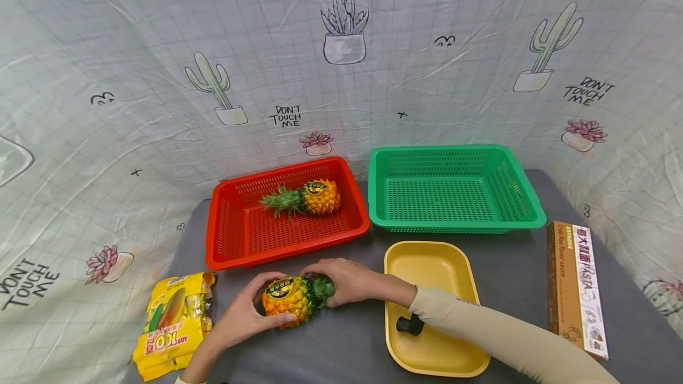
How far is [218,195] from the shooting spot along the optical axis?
62.5 cm

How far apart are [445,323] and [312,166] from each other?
492 millimetres

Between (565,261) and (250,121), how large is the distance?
0.736m

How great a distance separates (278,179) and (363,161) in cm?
24.1

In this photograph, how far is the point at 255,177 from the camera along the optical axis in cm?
68.0

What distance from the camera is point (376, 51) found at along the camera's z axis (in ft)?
1.538

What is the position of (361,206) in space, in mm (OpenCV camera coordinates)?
(38, 30, 566)

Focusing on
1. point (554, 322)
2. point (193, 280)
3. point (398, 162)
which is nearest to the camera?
point (554, 322)

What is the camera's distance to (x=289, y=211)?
66.0 centimetres

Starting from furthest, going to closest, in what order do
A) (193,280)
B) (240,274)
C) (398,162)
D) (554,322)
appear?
(398,162)
(240,274)
(193,280)
(554,322)

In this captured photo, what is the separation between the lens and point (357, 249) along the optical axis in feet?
1.992

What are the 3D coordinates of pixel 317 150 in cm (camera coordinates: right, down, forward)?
(-7.2, -12.7, 66.3)

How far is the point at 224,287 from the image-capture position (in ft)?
1.915

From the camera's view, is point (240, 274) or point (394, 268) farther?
point (240, 274)

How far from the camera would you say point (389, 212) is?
66.0 cm

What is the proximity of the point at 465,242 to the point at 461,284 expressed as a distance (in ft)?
0.467

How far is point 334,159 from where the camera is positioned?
664 millimetres

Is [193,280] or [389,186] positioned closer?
[193,280]

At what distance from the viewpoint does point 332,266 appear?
46.3 centimetres

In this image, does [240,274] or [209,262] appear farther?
[240,274]

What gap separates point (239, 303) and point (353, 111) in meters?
0.484

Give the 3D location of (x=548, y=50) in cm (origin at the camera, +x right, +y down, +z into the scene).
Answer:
(37.5, -29.2, 46.1)

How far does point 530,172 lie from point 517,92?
0.980 feet
